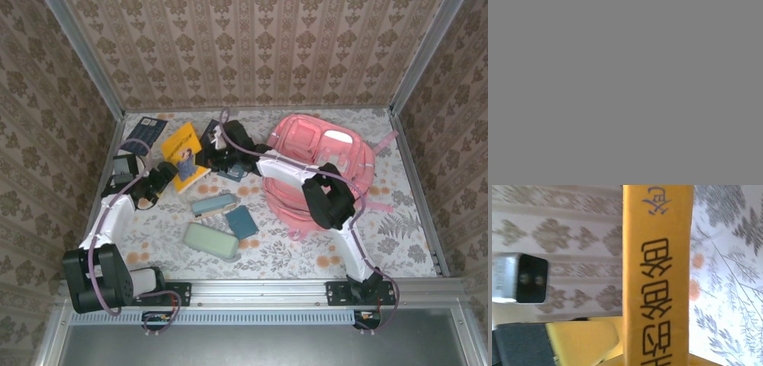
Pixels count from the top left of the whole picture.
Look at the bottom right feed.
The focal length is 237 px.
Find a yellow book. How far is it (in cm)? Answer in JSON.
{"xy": [658, 219], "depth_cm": 5.0}
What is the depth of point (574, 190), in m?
0.441
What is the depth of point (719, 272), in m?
0.268
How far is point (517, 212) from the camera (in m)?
0.416
